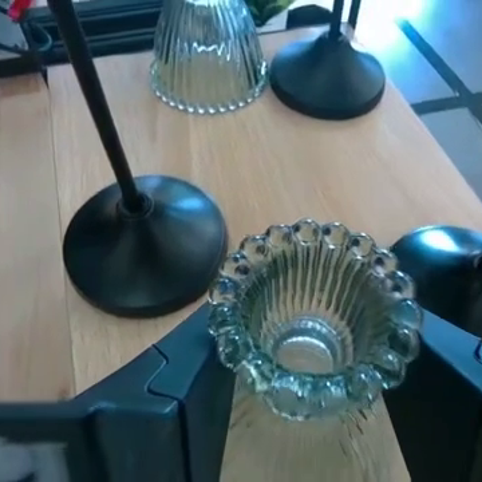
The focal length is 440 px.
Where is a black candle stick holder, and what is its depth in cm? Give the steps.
Location: (327, 75)
Endpoints: (303, 41), (367, 112)
Apparent size = √((367 − 303)² + (112 − 41)²) = 96 px
Actual size ≈ 5.5 cm
Distance = focal length × actual size / apparent size = 440 × 5.5 / 96 = 25.2 cm
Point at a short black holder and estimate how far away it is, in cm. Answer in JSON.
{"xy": [145, 240], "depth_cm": 16.9}
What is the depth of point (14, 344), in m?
0.31
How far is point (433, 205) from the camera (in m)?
0.21
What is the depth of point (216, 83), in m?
0.23
